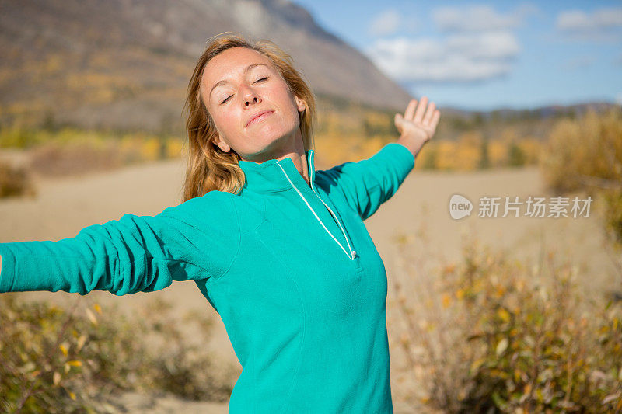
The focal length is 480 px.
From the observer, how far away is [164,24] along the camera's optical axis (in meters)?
66.8

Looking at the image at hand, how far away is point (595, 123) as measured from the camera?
8.42 meters

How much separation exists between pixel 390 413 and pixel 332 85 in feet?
235

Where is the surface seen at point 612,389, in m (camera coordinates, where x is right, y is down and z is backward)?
(1.35, 0.82, -2.16)

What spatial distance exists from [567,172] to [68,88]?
41551 millimetres

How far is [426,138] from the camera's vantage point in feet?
6.82

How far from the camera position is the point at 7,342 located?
8.43 ft

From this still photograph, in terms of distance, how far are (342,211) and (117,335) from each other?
2.47 meters

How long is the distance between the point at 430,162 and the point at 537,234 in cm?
1142

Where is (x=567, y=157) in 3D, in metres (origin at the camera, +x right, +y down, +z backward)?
(4.77, -0.93, -9.02)

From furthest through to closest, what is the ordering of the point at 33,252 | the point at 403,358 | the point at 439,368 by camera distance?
the point at 403,358 > the point at 439,368 > the point at 33,252

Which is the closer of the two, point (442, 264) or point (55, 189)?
point (442, 264)

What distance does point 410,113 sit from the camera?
2.15 metres

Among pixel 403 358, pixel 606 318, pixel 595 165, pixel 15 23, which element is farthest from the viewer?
pixel 15 23

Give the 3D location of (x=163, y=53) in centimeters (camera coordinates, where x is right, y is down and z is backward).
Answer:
(-1647, -1721, -5419)

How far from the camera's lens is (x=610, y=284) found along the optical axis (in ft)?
16.6

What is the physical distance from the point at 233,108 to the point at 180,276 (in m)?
0.46

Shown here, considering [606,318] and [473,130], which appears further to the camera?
[473,130]

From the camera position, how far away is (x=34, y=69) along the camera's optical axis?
137 feet

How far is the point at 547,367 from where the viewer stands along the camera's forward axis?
7.95 ft

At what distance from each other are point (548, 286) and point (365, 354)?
12.5ft

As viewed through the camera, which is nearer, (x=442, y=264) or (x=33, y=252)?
(x=33, y=252)

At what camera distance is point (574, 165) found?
8391 millimetres
